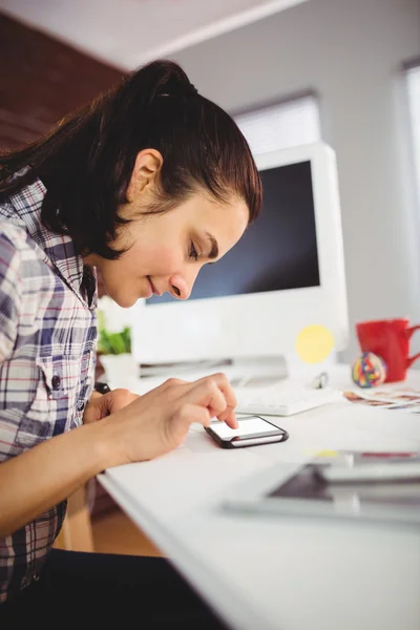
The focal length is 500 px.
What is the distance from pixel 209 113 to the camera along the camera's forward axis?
0.73 metres

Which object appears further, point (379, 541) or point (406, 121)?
point (406, 121)

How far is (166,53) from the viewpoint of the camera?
3.13 meters

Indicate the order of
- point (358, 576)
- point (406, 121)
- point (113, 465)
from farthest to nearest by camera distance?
point (406, 121) > point (113, 465) > point (358, 576)

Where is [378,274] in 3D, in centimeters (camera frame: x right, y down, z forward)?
(87, -21, 257)

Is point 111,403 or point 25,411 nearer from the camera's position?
point 25,411

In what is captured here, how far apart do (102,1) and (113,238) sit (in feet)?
7.45

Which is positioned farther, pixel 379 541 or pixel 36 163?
pixel 36 163

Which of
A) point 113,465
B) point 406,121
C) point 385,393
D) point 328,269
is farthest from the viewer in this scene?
point 406,121

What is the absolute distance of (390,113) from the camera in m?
2.52

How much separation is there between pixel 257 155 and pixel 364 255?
5.47ft

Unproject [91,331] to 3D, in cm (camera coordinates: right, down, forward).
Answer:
(-17, 2, 70)

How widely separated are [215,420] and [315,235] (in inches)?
20.4

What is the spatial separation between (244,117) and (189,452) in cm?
278

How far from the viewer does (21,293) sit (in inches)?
20.9

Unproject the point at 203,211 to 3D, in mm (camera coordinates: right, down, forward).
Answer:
(-10, -147, 703)

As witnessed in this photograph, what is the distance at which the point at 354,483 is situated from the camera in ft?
1.18

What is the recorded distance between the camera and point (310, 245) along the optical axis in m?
1.05

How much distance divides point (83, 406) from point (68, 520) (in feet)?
1.72

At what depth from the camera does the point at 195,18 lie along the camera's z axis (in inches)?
108

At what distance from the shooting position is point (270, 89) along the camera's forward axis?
2.87 m

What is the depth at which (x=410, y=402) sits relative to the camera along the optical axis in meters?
0.76

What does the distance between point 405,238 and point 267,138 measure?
102cm
